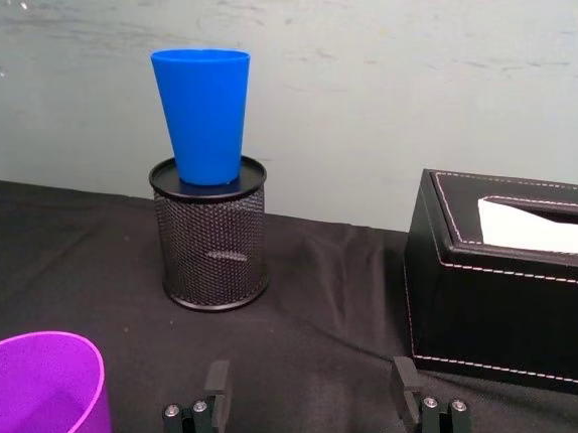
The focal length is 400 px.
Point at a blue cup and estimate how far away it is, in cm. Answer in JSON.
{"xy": [200, 81], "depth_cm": 23.1}
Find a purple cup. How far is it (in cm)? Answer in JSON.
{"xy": [35, 420], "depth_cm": 18.5}
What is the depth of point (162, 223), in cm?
28.2
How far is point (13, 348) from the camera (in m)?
0.166
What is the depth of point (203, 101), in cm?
23.9
